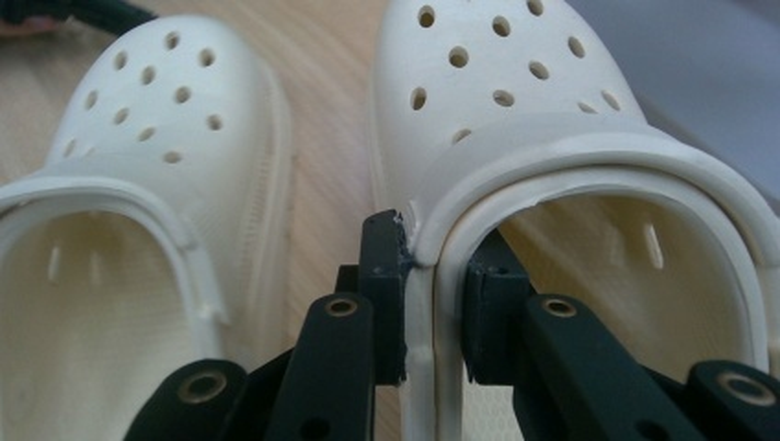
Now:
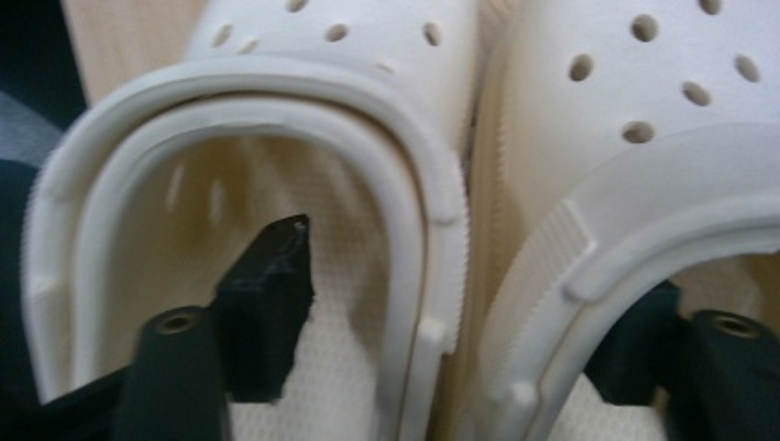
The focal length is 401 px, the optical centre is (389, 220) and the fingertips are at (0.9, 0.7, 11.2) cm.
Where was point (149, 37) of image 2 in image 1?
[24, 150]
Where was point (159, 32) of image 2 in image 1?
[35, 143]
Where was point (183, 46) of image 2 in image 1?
[43, 159]
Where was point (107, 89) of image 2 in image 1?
out of view
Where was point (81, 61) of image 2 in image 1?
out of view
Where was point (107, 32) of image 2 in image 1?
out of view
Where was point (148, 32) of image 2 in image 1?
[24, 145]
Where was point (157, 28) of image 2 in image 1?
[33, 141]
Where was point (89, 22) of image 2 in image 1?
out of view
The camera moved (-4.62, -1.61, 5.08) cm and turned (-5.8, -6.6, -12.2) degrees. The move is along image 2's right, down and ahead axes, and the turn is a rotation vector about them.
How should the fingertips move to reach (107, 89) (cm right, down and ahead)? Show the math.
In image 1: out of view, so can't triangulate
Depth by eye ≈ 19.8 cm
Right of the camera ≈ -14.1 cm
Down from the camera ≈ -6.5 cm
From the fingertips = (right, down, depth) - fingertips = (-14.1, -6.5, 19.8) - (0.9, 0.7, 11.2) = (-15.0, -7.2, 8.6) cm
Between the fingers? no
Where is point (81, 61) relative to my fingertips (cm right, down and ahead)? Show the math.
In image 1: out of view, so can't triangulate
Depth by eye ≈ 20.4 cm
Right of the camera ≈ -15.8 cm
Down from the camera ≈ -8.2 cm
From the fingertips = (right, down, depth) - fingertips = (-15.8, -8.2, 20.4) - (0.9, 0.7, 11.2) = (-16.7, -8.9, 9.2) cm
Between the fingers? no
